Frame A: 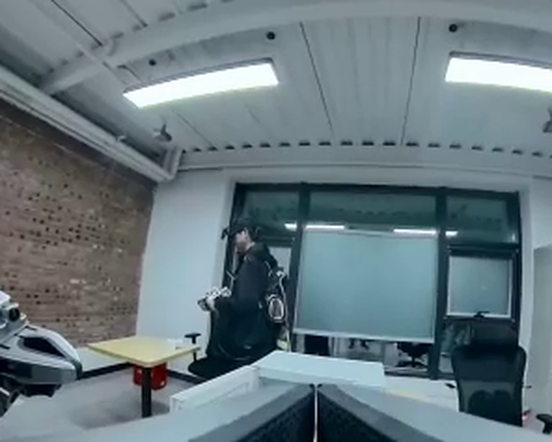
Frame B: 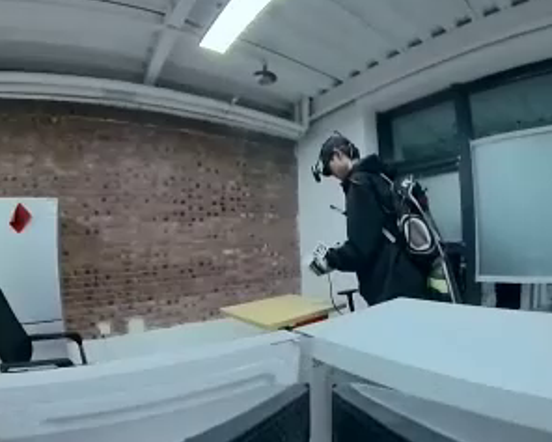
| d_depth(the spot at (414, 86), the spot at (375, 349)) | 7.1 feet. |
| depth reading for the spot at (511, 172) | 6.4 feet. |
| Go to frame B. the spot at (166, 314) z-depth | 9.1 feet. |
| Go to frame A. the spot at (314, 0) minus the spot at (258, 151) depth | -7.2 feet. |
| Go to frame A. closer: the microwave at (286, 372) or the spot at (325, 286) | The microwave at (286, 372). |
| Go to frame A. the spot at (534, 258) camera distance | 7.3 feet. |
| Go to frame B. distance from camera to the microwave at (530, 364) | 0.6 feet. |
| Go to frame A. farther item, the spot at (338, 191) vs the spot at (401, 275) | The spot at (338, 191). |
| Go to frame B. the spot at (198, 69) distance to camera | 9.1 feet. |
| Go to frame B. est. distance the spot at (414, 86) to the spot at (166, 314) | 11.1 feet. |
